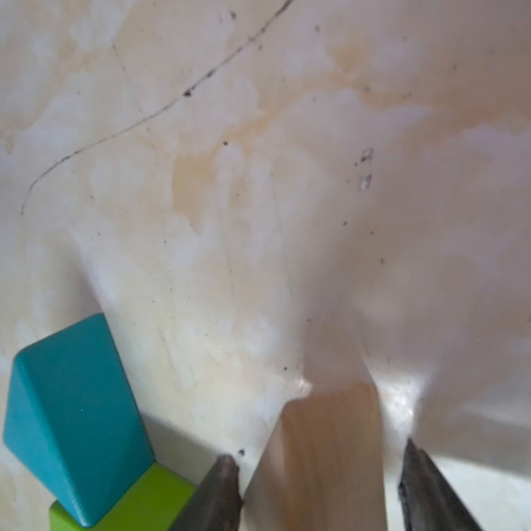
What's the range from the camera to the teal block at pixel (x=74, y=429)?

~12.4 cm.

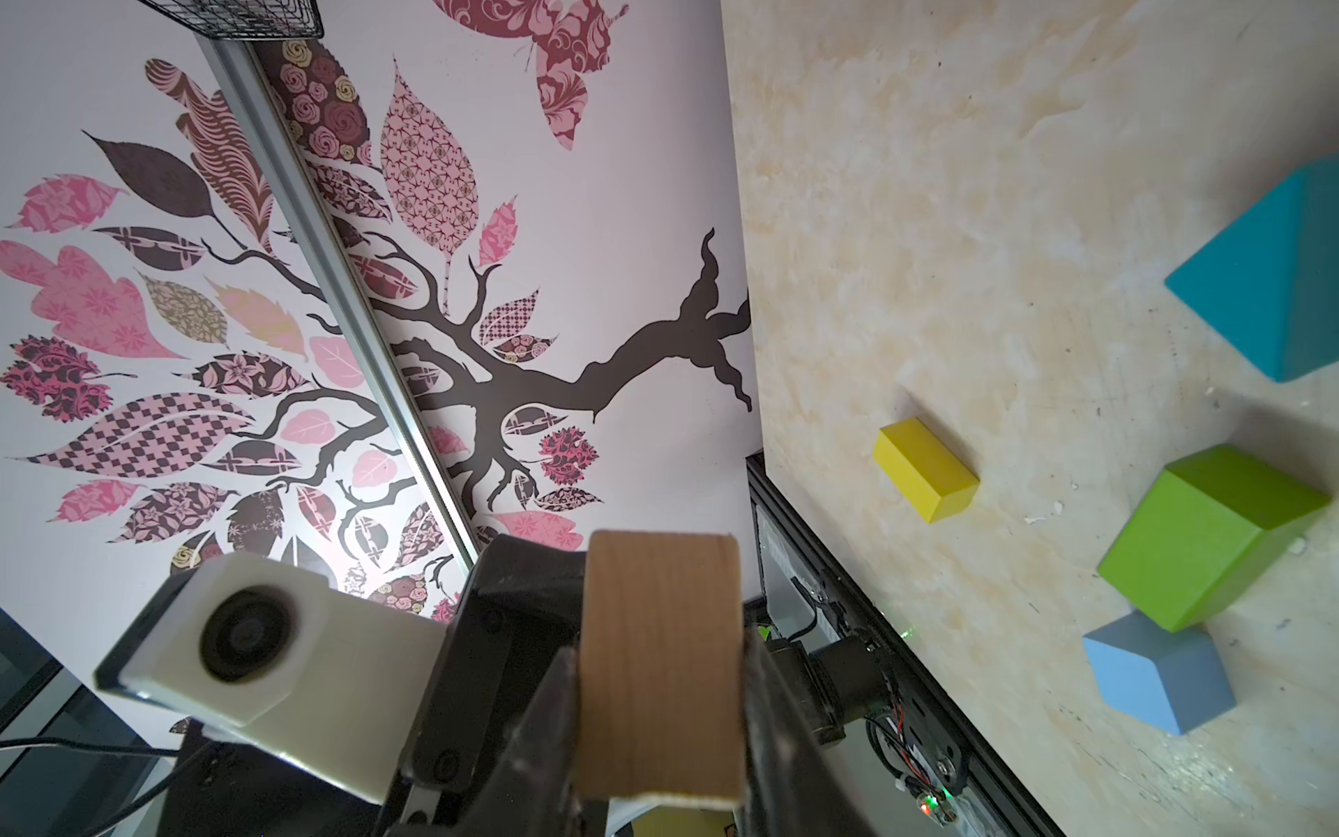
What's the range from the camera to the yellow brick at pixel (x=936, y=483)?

~29.7 cm.

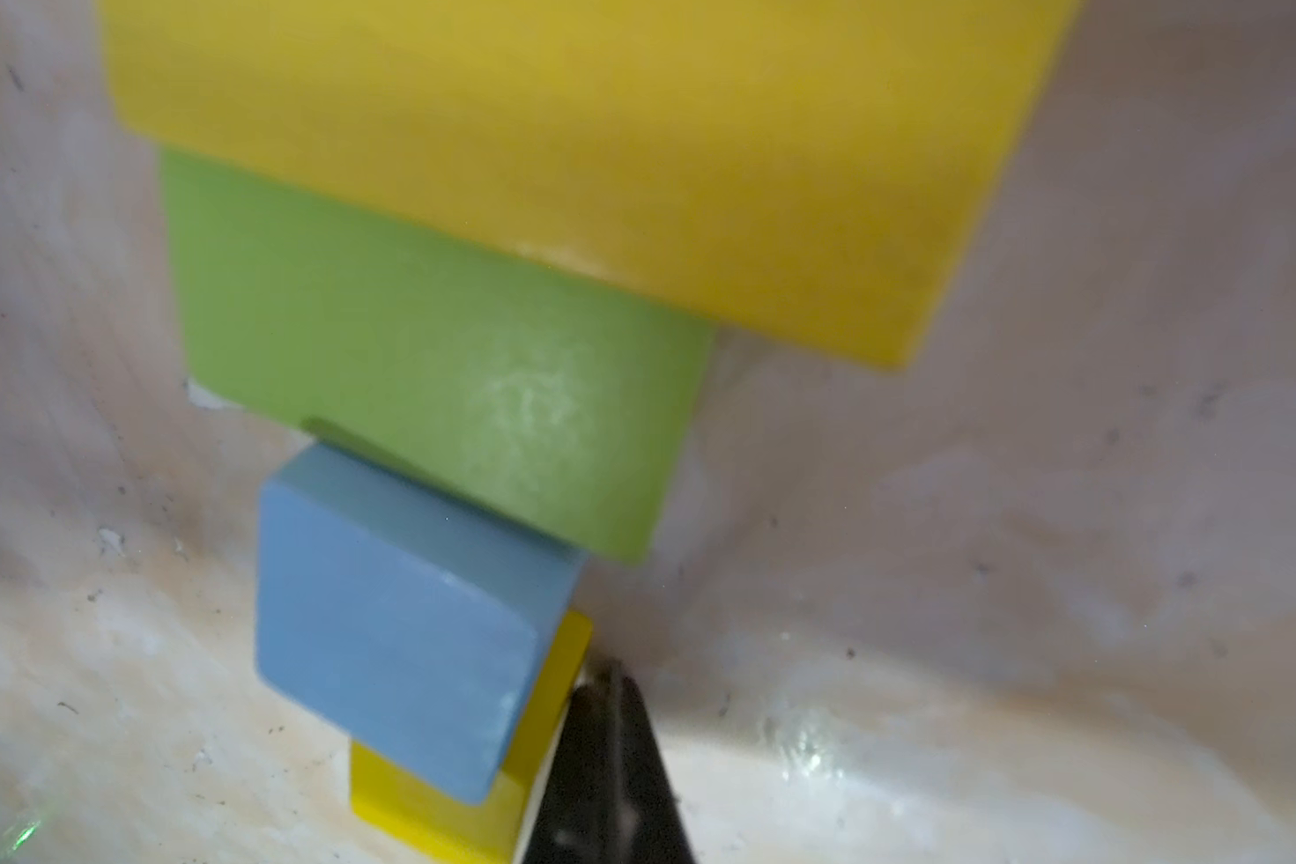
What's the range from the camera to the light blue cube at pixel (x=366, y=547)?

~5.5 cm.

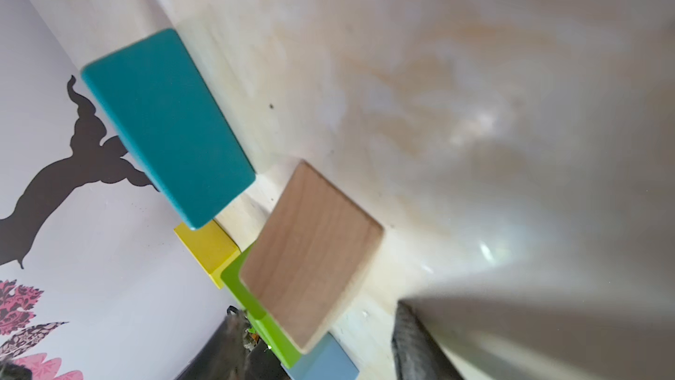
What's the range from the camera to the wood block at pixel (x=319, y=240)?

~8.5 cm.

